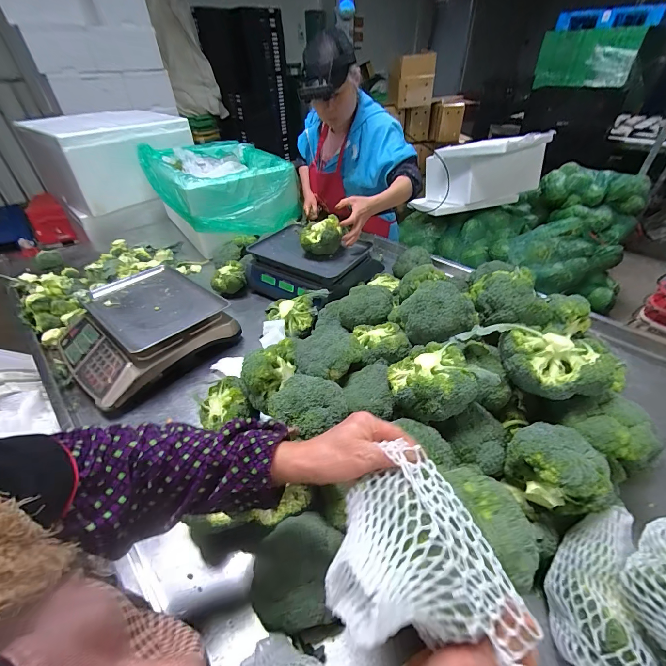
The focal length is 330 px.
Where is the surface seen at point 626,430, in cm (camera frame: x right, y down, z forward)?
(40.0, 13.3, 44.4)

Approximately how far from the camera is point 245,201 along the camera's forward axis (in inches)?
45.07

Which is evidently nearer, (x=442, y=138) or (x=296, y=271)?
(x=296, y=271)

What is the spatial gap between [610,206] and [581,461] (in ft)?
7.412

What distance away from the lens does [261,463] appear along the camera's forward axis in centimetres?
32.4

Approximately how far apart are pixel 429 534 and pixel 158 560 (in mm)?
457

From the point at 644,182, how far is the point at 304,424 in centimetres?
262.1

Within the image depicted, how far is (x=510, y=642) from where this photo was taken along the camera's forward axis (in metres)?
0.234

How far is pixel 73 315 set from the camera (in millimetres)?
863

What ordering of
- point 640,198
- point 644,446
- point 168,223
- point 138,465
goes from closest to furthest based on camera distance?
point 138,465, point 644,446, point 168,223, point 640,198

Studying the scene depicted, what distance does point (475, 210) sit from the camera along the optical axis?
6.310ft

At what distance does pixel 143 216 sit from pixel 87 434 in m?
1.357

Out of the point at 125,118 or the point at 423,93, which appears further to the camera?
the point at 423,93

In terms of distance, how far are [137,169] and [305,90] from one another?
759 mm

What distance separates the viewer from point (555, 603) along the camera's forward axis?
1.299 feet

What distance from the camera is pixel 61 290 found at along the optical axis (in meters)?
0.955

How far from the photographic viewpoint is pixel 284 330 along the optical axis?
0.794 m

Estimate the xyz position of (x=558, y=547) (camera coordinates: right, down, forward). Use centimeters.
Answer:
(29.1, 27.8, 42.2)

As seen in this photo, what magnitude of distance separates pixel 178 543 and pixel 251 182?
1057 millimetres

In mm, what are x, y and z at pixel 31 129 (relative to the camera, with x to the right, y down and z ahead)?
(-1080, -730, 1168)

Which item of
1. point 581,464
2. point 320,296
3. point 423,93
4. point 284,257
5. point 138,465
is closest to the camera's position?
point 138,465

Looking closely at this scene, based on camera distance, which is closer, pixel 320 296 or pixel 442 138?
pixel 320 296

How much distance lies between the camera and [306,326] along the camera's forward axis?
32.06 inches
